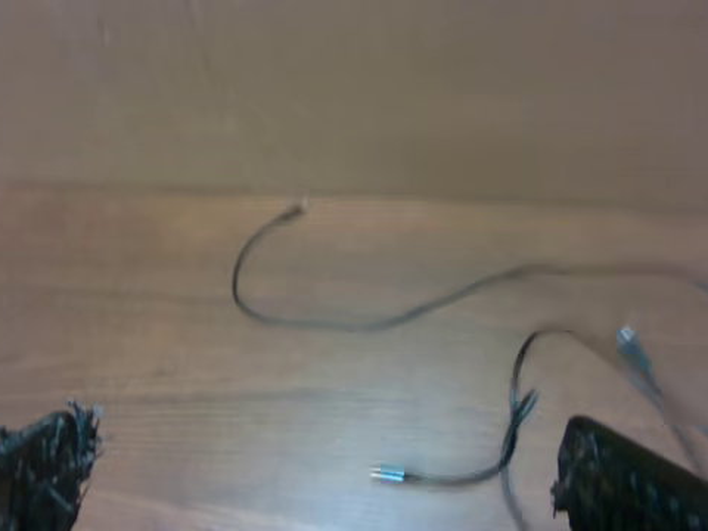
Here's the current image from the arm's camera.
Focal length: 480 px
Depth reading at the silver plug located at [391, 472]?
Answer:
435 mm
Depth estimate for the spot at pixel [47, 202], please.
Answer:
647 mm
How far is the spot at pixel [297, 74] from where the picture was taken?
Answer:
477 mm
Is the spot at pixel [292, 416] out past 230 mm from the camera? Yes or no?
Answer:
yes
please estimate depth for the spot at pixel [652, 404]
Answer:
455 mm
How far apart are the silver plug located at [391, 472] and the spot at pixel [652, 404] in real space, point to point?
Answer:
250 mm
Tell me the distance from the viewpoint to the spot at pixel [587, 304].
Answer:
513 mm
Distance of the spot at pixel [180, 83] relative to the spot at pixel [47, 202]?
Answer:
304 mm
